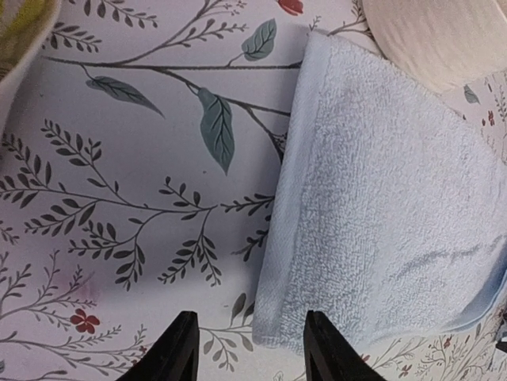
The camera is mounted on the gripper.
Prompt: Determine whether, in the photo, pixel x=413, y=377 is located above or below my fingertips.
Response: Pixel x=413, y=377 appears below the fingertips in the photo.

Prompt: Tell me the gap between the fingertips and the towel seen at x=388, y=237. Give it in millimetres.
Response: It's 92 millimetres.

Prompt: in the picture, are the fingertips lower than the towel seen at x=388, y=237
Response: Yes.

